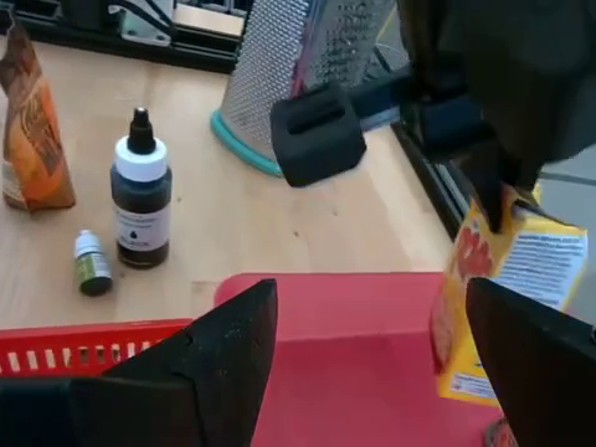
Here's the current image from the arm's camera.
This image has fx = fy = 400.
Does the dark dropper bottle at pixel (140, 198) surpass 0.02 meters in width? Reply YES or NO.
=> YES
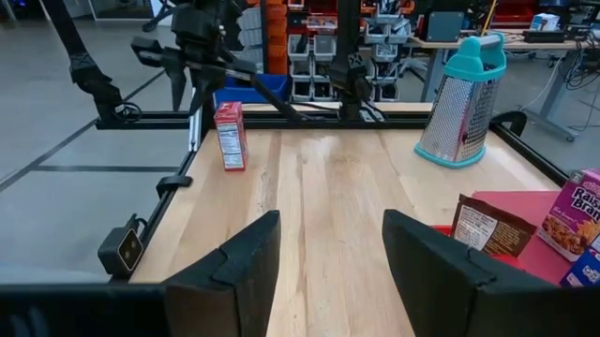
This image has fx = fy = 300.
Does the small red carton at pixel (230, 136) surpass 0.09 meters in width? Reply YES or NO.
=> NO
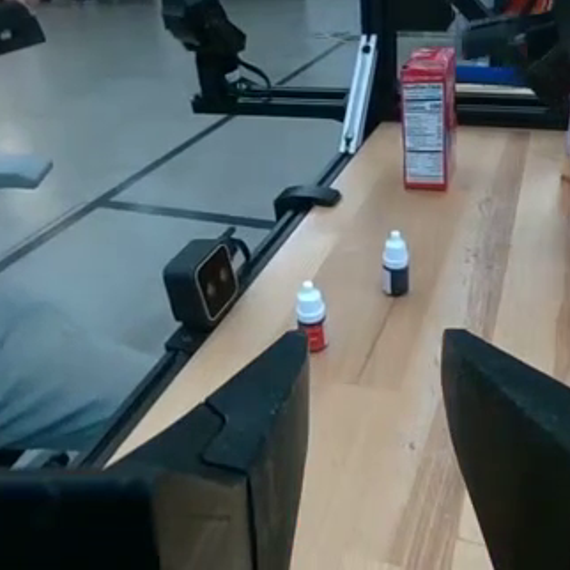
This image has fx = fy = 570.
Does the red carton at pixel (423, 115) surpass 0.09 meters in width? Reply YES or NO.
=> NO
